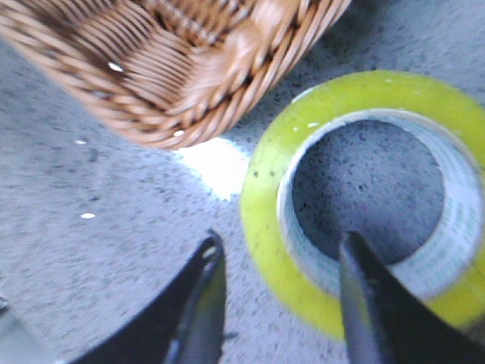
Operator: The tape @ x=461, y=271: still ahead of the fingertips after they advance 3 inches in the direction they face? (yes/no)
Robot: no
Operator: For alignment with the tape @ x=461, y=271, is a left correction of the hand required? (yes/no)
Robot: no
